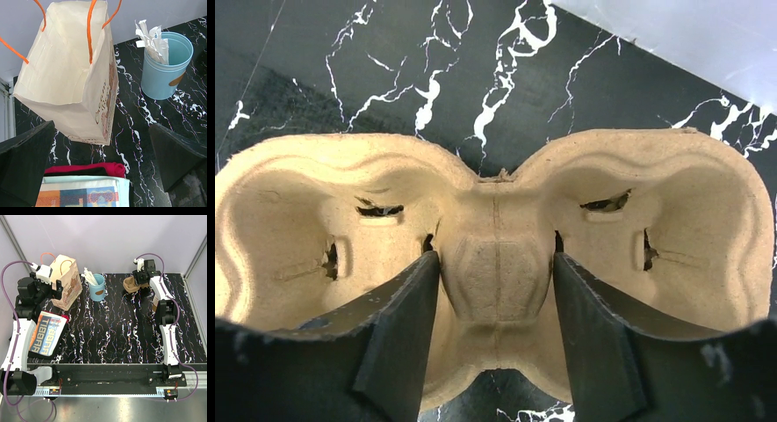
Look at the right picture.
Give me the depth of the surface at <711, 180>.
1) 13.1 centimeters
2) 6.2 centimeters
1)
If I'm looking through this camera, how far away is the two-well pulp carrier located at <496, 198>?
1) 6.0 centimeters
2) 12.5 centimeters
2)
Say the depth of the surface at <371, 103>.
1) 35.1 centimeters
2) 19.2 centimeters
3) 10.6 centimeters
2)
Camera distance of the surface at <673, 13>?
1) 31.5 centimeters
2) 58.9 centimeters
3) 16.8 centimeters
3)
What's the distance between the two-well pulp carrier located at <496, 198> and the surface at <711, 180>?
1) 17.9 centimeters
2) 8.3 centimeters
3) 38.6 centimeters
2)
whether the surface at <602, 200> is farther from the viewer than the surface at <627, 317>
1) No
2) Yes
2)
